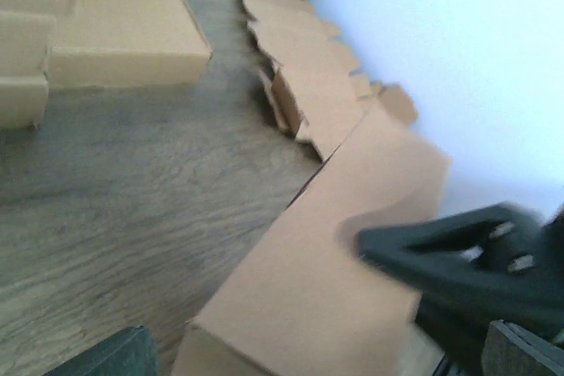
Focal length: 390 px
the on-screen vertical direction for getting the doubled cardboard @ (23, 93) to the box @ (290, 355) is down
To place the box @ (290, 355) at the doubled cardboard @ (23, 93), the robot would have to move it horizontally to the left in the image.
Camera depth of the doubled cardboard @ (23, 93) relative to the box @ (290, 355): farther.
